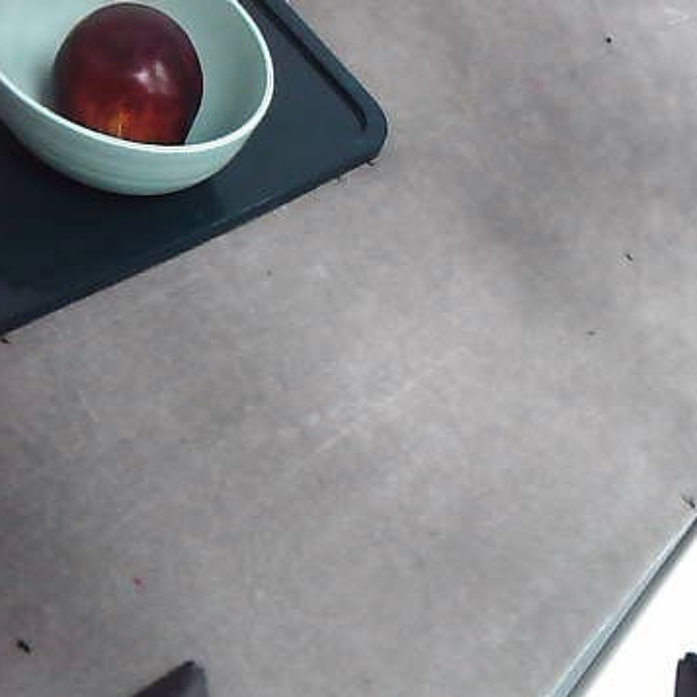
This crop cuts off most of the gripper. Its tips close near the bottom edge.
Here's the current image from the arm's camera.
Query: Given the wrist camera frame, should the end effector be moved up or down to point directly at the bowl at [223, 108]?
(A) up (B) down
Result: (A)
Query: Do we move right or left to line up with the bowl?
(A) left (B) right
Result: (A)
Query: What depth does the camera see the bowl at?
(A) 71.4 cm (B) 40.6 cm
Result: (B)
